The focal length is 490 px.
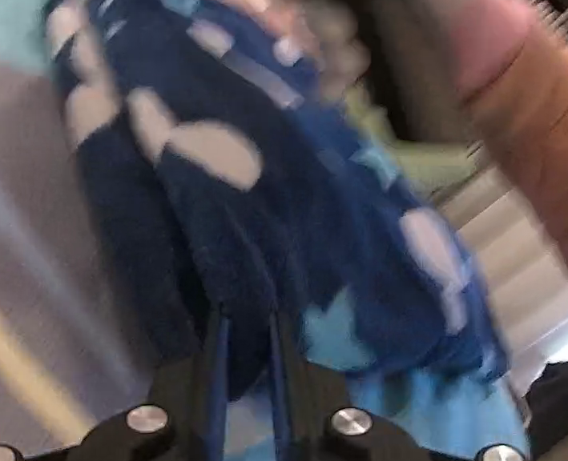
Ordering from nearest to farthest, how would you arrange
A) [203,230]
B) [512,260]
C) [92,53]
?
[203,230] → [92,53] → [512,260]

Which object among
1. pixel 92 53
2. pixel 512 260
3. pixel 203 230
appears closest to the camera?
pixel 203 230

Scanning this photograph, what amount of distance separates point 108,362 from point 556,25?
1.750 meters

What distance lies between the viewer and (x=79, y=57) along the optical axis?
203 mm

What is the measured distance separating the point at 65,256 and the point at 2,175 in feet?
0.125

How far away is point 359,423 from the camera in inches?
3.16

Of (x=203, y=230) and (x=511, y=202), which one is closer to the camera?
(x=203, y=230)

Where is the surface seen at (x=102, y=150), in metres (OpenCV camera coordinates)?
(-0.068, -0.030, 0.177)

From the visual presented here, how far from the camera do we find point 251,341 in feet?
0.511

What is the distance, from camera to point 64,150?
187 mm

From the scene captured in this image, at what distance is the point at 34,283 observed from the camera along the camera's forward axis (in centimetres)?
14.0

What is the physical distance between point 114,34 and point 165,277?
0.118 metres

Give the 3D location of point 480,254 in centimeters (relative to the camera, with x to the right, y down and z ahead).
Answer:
(64.3, 8.2, 153.1)

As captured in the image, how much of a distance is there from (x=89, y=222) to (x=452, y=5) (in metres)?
0.173

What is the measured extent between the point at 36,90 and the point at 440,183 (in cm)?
134.1

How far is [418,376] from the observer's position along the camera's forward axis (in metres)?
0.294

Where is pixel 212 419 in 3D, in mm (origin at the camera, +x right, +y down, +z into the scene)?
(-12, 34, 84)

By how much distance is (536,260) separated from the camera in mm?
1421

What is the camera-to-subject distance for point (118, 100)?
7.33 inches

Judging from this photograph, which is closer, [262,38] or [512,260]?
[262,38]

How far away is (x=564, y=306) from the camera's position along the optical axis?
4.386 ft

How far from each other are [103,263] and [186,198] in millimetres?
42
